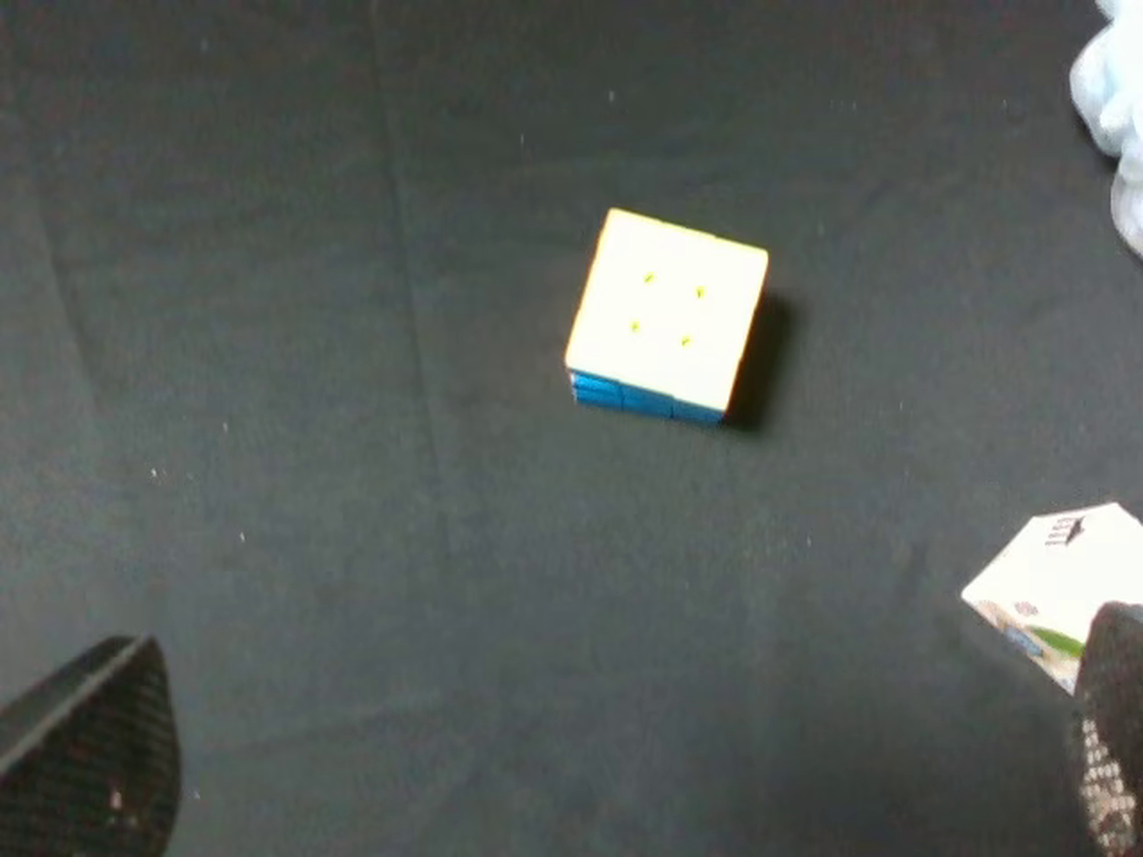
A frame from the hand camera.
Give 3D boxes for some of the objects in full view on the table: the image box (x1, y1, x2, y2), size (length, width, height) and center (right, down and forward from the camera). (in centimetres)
- rubik's cube: [564, 209, 768, 423], [6.1, 5.7, 5.2], [3.2, -3.5, 39.0] cm

